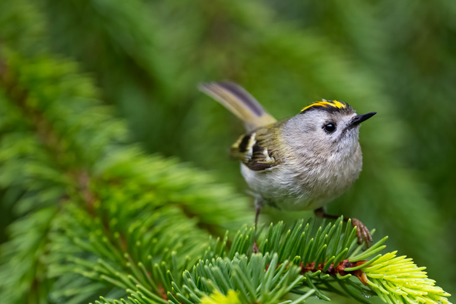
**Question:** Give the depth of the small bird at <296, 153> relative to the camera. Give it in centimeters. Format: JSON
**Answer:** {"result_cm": 23.7}

